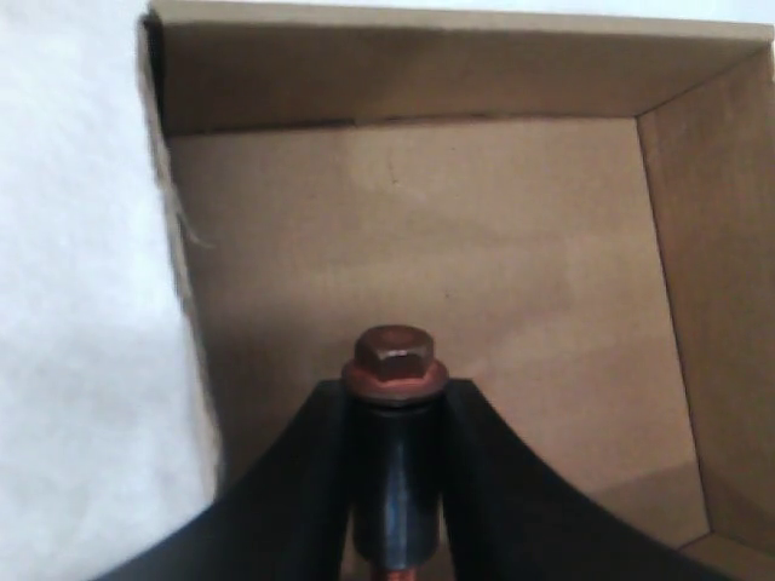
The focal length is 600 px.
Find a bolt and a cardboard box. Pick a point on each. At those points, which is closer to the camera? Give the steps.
Bolt: pixel (394, 369), depth ≈ 10.3 cm
Cardboard box: pixel (541, 190), depth ≈ 17.7 cm
Compare the depths: 10.3 < 17.7
Closer: bolt
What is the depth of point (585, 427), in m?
0.174
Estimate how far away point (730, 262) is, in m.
0.170
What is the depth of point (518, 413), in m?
0.165
